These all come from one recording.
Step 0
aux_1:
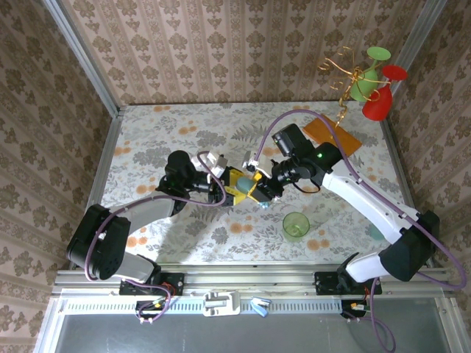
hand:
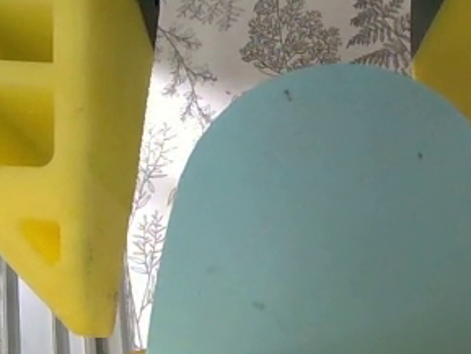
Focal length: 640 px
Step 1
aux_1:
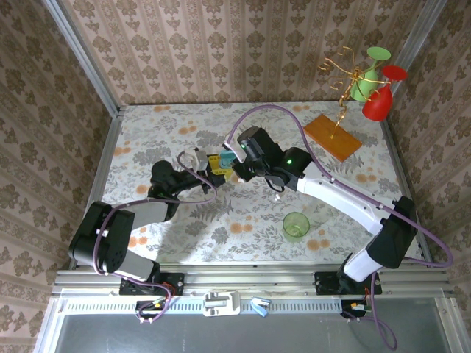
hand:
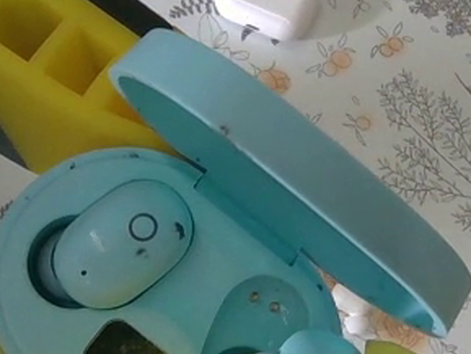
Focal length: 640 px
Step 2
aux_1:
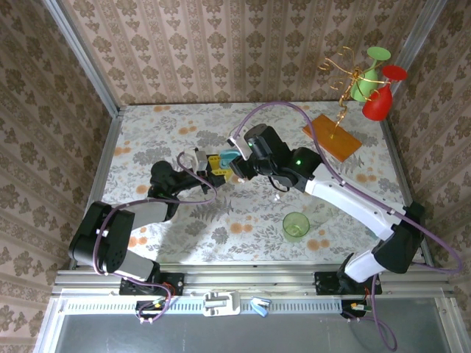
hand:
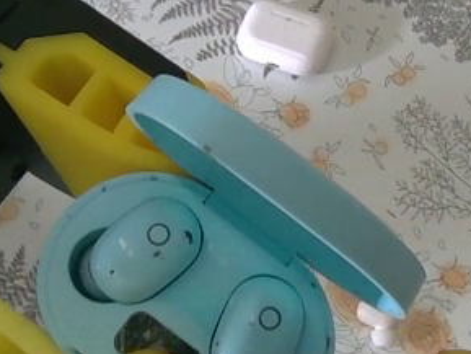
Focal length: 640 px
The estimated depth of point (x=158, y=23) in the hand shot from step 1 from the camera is 0.113 m.
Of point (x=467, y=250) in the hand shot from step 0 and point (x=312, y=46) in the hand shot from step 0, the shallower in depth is point (x=467, y=250) in the hand shot from step 0.
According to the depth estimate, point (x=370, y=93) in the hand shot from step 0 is 0.070 m from the camera.
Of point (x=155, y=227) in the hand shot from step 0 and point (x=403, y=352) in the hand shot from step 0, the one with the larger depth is point (x=155, y=227) in the hand shot from step 0.
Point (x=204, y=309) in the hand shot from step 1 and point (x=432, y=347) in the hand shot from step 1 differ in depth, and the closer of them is point (x=204, y=309) in the hand shot from step 1.
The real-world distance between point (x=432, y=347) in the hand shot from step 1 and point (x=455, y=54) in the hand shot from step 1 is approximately 0.178 m.
